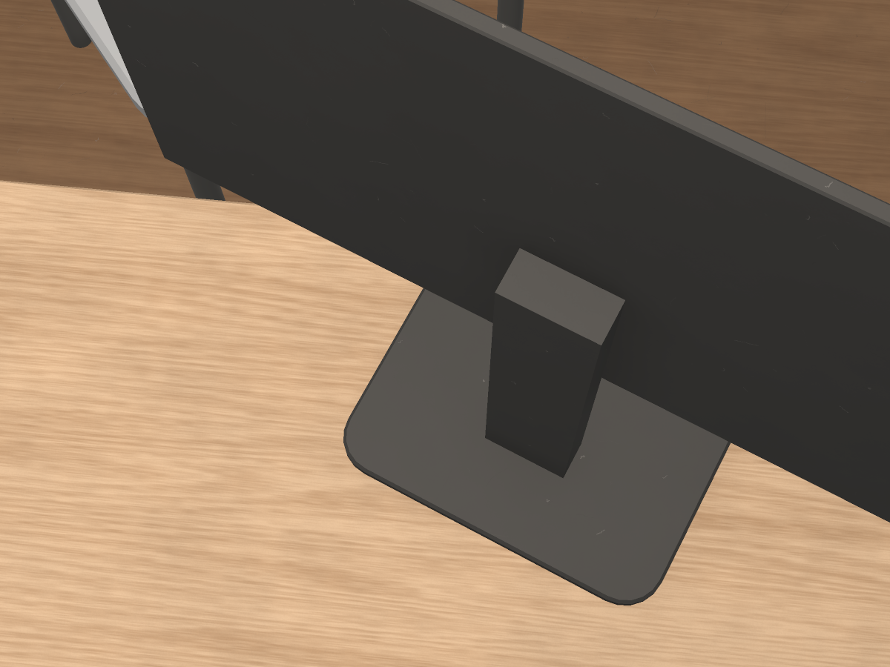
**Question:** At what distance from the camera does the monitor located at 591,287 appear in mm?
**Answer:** Approx. 721 mm

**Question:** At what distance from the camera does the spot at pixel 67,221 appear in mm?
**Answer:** Approx. 1036 mm

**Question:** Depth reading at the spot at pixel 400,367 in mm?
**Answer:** Approx. 992 mm

